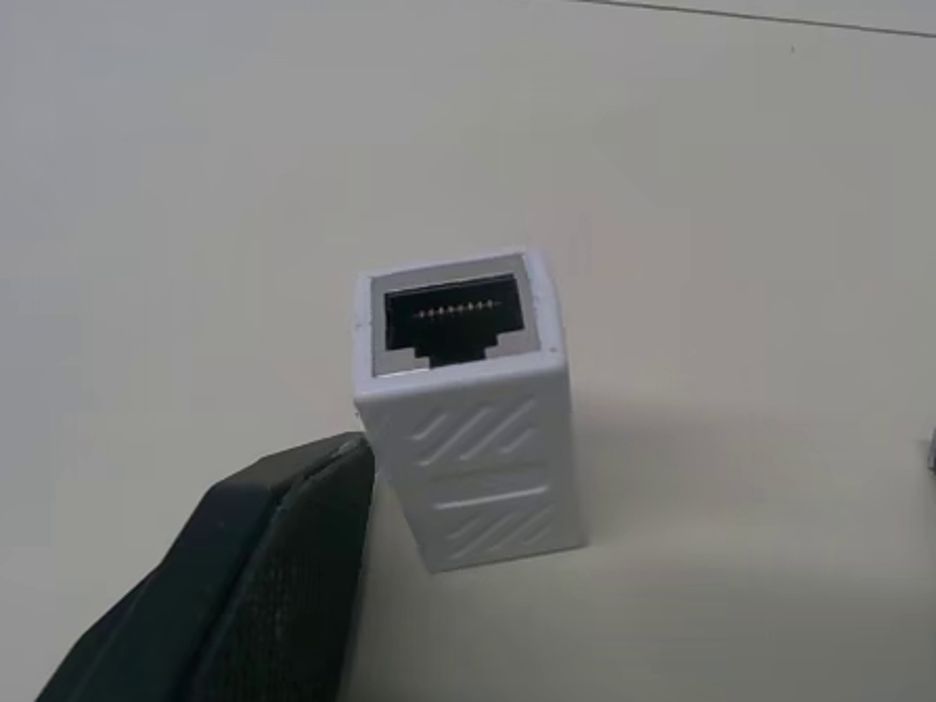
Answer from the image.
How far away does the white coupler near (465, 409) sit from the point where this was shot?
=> Its depth is about 8.4cm.
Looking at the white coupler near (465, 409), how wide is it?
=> 2.1cm wide.
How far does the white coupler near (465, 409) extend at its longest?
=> Around 3.7cm, longest side.
